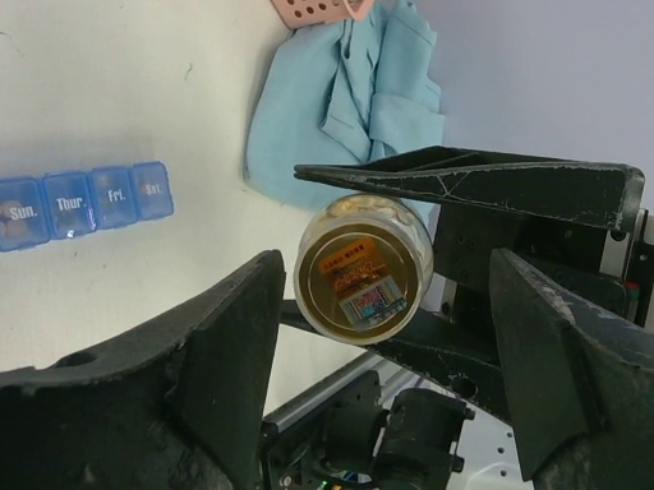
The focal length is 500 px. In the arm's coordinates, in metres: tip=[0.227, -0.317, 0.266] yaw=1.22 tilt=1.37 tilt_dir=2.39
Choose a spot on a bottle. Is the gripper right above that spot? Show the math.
Bottle: at (363, 273)
Where the gripper would land: (380, 261)
Error right in the image ≈ 0.000 m
Error up in the image ≈ -0.004 m
Image right, in the arm's axes = (cos(yaw), sin(yaw)) = (cos(1.22), sin(1.22)) = (0.344, 0.939)
Image up, in the arm's axes = (-sin(yaw), cos(yaw)) = (-0.939, 0.344)
Move = error right × image right + error up × image up = 0.000 × (0.344, 0.939) + (-0.004) × (-0.939, 0.344) = (0.004, -0.001) m
Goal = tip + move = (0.227, -0.317) + (0.004, -0.001) = (0.231, -0.318) m
Length of the move = √(0.004² + (-0.001)²) = 0.004 m
Lined up (within 0.02 m)? 0.004 < 0.02, so yes
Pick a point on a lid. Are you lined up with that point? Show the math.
Lid: at (17, 203)
Where the gripper would land: (380, 261)
Error right in the image ≈ 0.008 m (measured parallel to the ground, though from here the point appears left of the landing spot)
Error up in the image ≈ 0.046 m
Image right, in the arm's axes = (cos(yaw), sin(yaw)) = (cos(1.22), sin(1.22)) = (0.344, 0.939)
Image up, in the arm's axes = (-sin(yaw), cos(yaw)) = (-0.939, 0.344)
Move = error right × image right + error up × image up = 0.008 × (0.344, 0.939) + 0.046 × (-0.939, 0.344) = (-0.040, 0.023) m
Goal = tip + move = (0.227, -0.317) + (-0.040, 0.023) = (0.187, -0.294) m
Length of the move = √((-0.040)² + 0.023²) = 0.046 m
Lined up (within 0.02 m)? 0.046 ≥ 0.02, so no
